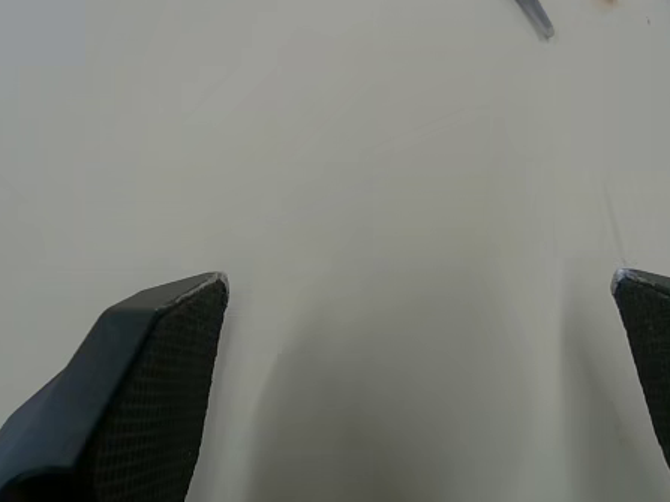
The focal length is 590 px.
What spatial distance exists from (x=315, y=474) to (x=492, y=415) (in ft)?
0.109

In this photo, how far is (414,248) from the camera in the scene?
122 millimetres

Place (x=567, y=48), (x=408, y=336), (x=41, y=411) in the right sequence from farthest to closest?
(x=567, y=48) > (x=408, y=336) > (x=41, y=411)

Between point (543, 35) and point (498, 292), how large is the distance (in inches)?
3.41

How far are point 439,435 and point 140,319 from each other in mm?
58

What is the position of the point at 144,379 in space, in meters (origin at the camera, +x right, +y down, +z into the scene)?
(-0.021, 0.014, 0.068)

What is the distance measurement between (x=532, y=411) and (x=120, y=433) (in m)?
0.074

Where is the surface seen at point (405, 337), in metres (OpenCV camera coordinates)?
(0.014, 0.017, 0.113)

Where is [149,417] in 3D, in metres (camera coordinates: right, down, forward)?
(-0.021, 0.019, 0.069)

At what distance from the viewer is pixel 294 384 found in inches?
4.26

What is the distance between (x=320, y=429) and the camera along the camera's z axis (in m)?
0.105

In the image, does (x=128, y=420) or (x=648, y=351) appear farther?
(x=648, y=351)

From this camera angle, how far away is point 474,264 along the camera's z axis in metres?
0.121

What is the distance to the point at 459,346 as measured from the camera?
0.113 metres

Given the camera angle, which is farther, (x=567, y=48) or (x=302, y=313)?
(x=567, y=48)

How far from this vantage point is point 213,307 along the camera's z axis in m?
0.093

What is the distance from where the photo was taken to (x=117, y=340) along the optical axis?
0.229 feet

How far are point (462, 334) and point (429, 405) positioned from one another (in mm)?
15

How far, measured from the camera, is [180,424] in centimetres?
8.1

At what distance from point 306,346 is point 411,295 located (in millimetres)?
23

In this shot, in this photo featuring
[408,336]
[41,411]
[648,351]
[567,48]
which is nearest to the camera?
[41,411]

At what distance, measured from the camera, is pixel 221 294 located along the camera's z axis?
94 millimetres

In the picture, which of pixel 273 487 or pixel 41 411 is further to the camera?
pixel 273 487
